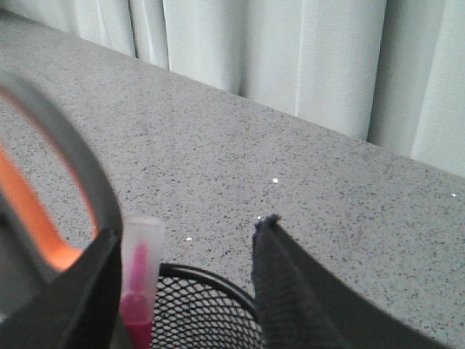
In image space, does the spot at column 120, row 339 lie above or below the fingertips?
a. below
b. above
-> a.
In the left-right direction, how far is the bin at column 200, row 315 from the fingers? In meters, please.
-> 0.004 metres to the right.
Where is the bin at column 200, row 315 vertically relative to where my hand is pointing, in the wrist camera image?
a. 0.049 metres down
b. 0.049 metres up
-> a.
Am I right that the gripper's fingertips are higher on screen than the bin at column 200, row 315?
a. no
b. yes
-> b.
